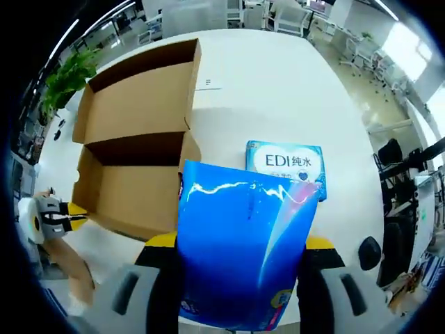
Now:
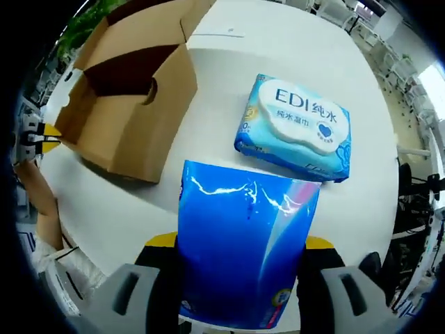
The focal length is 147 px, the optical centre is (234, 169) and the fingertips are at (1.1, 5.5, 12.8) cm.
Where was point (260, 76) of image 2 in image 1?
[250, 142]
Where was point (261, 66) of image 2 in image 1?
[247, 122]
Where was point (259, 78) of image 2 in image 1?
[250, 146]
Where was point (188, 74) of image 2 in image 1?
[196, 154]
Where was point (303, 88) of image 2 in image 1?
[283, 145]
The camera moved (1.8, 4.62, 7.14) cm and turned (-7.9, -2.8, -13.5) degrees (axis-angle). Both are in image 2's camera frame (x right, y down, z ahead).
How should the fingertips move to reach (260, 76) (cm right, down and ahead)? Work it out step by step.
Same point in image 1: (250, 142)
Lens distortion: too large to triangulate
Depth by eye ~ 14.4 cm
Right of the camera ~ 3.0 cm
Down from the camera ~ -10.9 cm
From the fingertips = (right, down, depth) - fingertips = (3.0, -10.9, 14.4) - (1.1, 5.5, 12.8) = (1.9, -16.4, 1.6) cm
Between the fingers? no
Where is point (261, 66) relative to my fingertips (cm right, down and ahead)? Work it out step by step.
Same point in image 1: (247, 122)
Lens distortion: too large to triangulate
Depth by eye ~ 20.9 cm
Right of the camera ~ 4.8 cm
Down from the camera ~ -18.3 cm
From the fingertips = (right, down, depth) - fingertips = (4.8, -18.3, 20.9) - (1.1, 5.5, 12.8) = (3.7, -23.8, 8.1) cm
Between the fingers? no
